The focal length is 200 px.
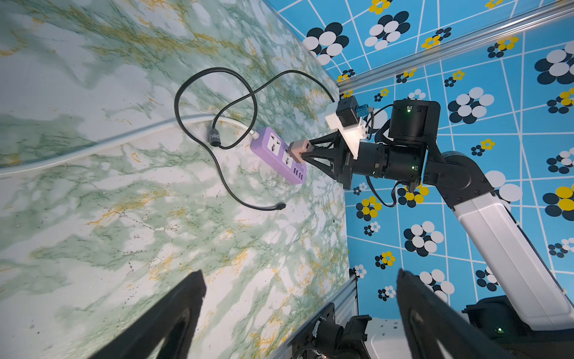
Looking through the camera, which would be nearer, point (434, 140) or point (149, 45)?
point (149, 45)

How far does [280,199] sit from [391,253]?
0.536 metres

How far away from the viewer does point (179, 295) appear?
82mm

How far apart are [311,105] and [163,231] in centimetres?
49.6

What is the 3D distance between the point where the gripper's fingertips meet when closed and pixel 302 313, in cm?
47.1

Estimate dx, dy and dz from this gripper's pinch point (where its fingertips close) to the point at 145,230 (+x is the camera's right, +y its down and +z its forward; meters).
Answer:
(-0.178, 0.017, 0.141)

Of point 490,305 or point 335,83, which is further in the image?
point 335,83

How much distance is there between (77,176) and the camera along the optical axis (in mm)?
195

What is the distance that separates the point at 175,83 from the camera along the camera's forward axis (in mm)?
283

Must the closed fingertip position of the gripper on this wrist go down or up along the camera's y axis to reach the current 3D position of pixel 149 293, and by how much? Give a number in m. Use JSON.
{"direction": "down", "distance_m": 0.085}

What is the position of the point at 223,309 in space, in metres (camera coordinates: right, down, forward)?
(-0.112, 0.203, 0.309)

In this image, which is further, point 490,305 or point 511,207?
point 511,207

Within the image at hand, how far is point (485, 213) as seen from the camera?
28.2 cm

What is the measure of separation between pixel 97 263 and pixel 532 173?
94.0cm

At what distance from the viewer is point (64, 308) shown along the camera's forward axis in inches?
7.14

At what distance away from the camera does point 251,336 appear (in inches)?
13.71

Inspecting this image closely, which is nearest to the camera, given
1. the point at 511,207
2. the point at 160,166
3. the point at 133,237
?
the point at 133,237

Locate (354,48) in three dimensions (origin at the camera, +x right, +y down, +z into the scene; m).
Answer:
(0.199, -0.387, 0.692)

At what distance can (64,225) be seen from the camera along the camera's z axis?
7.29 inches

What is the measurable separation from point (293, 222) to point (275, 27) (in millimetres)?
456

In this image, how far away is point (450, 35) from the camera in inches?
25.89

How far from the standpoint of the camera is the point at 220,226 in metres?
0.319

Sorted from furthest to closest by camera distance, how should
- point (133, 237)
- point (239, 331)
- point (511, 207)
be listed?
point (511, 207)
point (239, 331)
point (133, 237)

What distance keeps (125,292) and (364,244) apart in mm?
751

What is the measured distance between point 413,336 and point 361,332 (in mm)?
451

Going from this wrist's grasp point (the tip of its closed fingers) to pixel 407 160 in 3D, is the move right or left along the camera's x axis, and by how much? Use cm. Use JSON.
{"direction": "right", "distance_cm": 18.0}

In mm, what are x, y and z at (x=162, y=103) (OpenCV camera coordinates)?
(-178, -82, 266)
